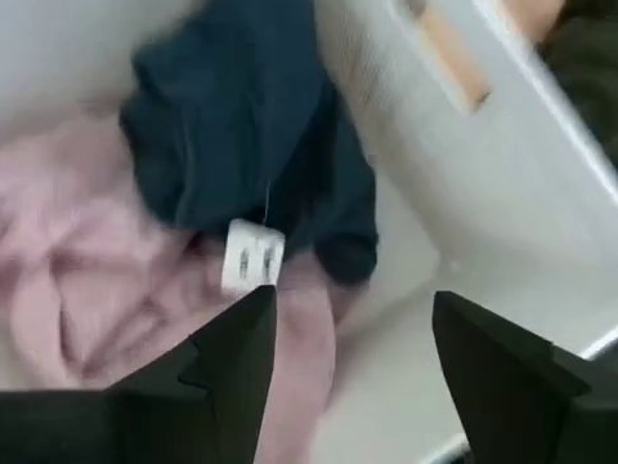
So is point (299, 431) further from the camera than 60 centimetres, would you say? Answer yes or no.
no

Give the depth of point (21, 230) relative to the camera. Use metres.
About 0.24 metres from the camera.

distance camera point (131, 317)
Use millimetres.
That's 256 millimetres.

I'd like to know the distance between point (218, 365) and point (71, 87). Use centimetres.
29 centimetres

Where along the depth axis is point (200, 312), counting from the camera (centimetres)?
Its depth is about 26 centimetres.

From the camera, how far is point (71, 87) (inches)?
Point (71, 87) sits about 11 inches away.

